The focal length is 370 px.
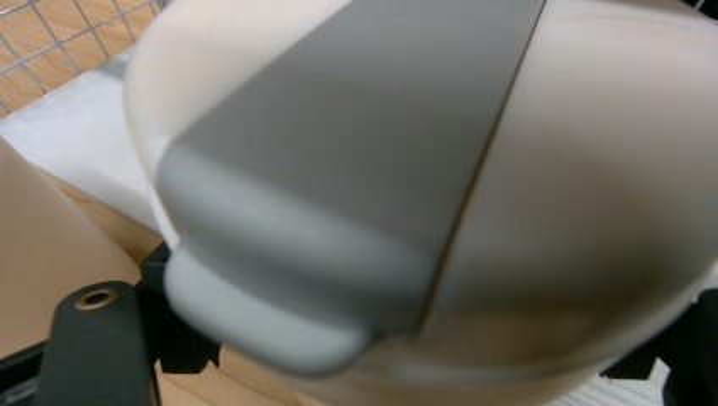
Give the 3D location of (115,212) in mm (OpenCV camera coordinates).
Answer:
(-123, 5, 186)

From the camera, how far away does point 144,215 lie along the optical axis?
0.589 feet

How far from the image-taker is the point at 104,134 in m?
0.22

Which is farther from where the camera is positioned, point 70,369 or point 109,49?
point 109,49

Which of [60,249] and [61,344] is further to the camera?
[60,249]

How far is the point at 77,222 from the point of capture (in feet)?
0.42

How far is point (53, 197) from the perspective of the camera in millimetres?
119

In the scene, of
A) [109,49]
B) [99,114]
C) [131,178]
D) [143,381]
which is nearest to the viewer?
[143,381]

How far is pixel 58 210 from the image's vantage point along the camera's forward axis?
0.12m

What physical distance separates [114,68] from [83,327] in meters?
0.27

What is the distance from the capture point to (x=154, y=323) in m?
0.07

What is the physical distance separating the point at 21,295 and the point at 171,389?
2.49 inches

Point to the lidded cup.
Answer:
[381, 170]

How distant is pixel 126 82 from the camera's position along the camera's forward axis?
9.65 inches

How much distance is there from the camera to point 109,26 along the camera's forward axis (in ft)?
1.11

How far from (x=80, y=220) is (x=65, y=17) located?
33.8 cm

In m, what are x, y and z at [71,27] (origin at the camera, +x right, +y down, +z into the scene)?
(-0.264, -0.162, 0.337)

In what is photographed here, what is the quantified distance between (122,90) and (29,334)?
7.30 inches
